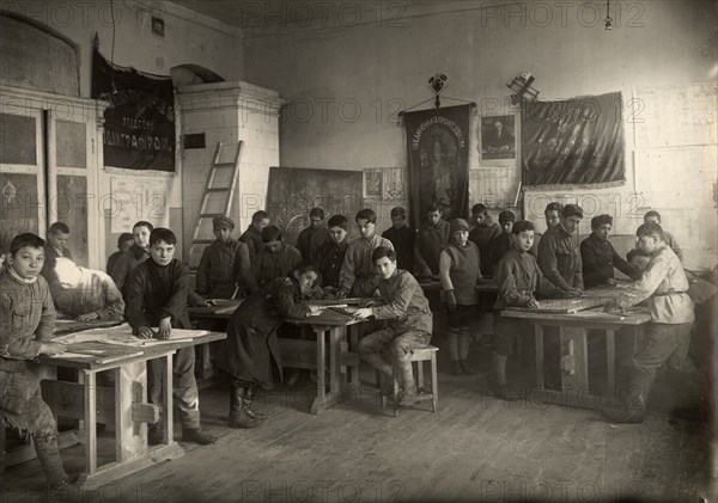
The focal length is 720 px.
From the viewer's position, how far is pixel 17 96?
26.3 feet

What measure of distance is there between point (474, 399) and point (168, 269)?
2965 millimetres

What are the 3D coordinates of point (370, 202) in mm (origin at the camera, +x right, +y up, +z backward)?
(172, 743, -10891)

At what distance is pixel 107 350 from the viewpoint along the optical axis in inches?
183

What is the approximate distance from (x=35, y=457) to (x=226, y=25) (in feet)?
26.5

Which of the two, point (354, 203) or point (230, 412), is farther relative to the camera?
point (354, 203)

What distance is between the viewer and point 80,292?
21.5 ft

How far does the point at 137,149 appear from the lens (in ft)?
32.0

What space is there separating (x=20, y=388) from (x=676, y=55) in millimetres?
8184

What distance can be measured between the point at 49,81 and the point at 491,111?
5716mm

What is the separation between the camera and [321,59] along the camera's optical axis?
11203mm

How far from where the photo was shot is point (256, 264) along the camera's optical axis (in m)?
7.62

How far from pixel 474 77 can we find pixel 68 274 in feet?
19.9

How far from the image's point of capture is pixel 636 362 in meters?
5.72

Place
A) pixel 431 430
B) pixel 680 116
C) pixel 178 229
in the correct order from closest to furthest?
1. pixel 431 430
2. pixel 680 116
3. pixel 178 229

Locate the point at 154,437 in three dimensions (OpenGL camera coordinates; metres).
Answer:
(-1.51, -1.38, -5.33)

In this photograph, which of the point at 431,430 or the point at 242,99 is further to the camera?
the point at 242,99

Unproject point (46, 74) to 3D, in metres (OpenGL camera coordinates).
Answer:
(-3.70, 2.09, -8.50)

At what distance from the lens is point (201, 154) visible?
10531 mm

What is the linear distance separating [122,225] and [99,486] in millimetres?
5526

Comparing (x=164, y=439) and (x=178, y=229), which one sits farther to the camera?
(x=178, y=229)

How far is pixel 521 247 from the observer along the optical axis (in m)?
6.74

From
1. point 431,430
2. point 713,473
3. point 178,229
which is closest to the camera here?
point 713,473
